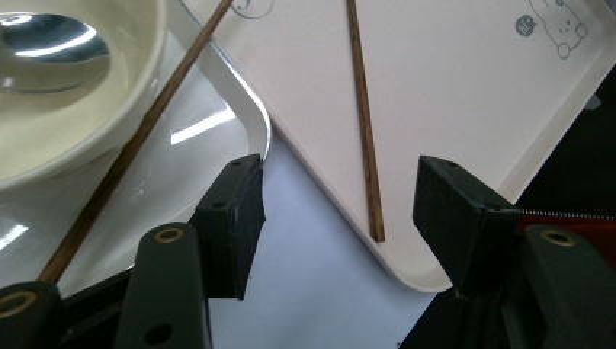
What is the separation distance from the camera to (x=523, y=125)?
0.257 meters

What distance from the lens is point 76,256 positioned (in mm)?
134

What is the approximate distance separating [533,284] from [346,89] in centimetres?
16.2

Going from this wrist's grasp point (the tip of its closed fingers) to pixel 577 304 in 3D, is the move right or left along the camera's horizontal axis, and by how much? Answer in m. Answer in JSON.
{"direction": "right", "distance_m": 0.034}

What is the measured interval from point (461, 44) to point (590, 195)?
0.513ft

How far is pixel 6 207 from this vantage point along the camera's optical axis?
0.429 feet

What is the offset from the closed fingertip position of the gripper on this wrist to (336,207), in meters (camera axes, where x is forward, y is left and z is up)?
(0.071, -0.007, -0.017)

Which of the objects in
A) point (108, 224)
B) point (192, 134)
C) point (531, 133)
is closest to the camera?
point (108, 224)

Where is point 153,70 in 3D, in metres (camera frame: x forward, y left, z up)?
(0.097, 0.048, 0.032)

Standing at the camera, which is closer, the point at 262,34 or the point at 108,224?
the point at 108,224

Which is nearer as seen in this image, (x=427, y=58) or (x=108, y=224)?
(x=108, y=224)

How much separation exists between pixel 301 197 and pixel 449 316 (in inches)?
4.76

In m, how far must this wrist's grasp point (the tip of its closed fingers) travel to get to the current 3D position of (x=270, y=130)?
0.064

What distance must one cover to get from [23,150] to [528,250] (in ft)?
0.579

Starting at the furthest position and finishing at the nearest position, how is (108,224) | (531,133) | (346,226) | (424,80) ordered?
(531,133) > (424,80) > (346,226) > (108,224)

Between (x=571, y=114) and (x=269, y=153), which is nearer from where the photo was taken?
(x=269, y=153)

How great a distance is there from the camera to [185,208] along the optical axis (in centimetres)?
15.2

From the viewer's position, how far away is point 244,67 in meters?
0.180

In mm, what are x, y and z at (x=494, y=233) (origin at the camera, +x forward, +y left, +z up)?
(71, -42, -13)

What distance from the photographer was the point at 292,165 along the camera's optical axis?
0.590ft

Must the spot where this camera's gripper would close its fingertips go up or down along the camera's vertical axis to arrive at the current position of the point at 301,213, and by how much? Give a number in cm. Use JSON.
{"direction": "down", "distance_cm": 1.9}

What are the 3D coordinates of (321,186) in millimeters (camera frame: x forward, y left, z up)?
(176, -8, -7)

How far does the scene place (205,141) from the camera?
0.164m

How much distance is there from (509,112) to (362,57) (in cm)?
13.7

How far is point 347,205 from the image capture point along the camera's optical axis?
0.177m

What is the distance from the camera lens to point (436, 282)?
0.603ft

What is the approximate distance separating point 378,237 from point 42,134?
0.168 meters
